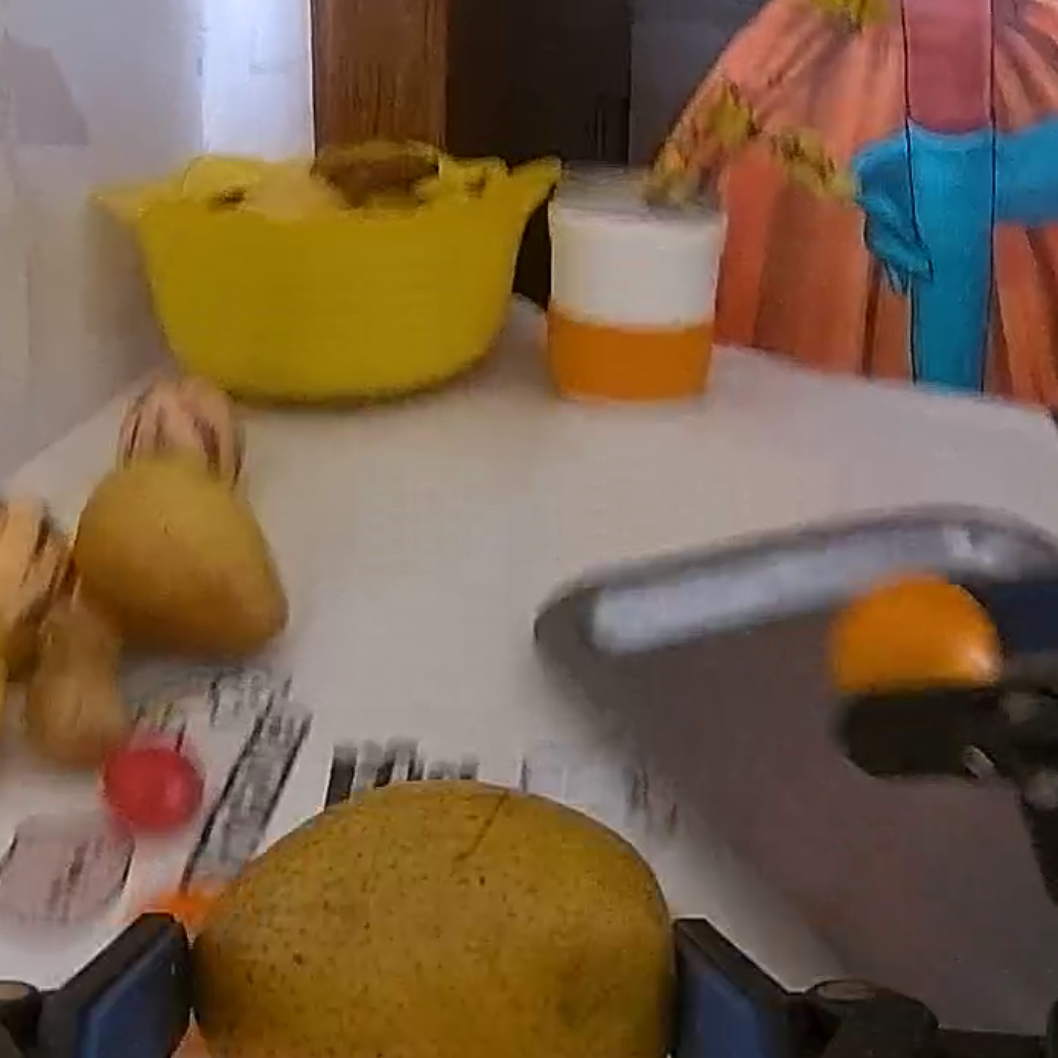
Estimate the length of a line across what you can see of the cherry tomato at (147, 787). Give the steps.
Physical span ≈ 2.4 cm
Edges: (102, 787), (204, 787)
Apparent span = 204 − 102 = 102 px
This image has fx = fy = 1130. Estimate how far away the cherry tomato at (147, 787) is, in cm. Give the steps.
Distance = focal length × physical span / apparent span = 1130 × 2.4 / 102 = 26.6 cm
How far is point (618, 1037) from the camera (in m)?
0.13
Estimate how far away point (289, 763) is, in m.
0.29
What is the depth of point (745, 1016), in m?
0.11
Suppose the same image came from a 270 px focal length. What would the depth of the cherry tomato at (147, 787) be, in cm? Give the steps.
Distance = focal length × physical span / apparent span = 270 × 2.4 / 102 = 6.4 cm
